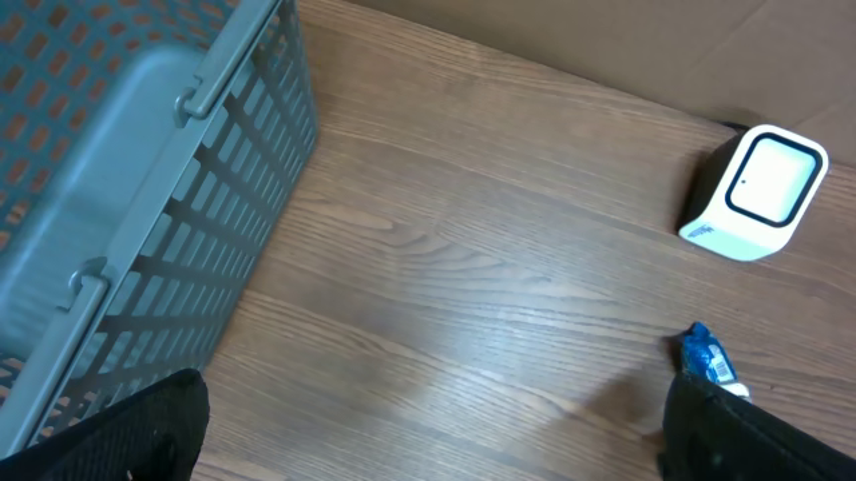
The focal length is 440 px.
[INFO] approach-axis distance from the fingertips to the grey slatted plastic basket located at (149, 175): 13.4 centimetres.
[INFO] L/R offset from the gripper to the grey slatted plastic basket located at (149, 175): 13.8 centimetres to the left.
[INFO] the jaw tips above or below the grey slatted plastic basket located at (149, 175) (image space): Below.
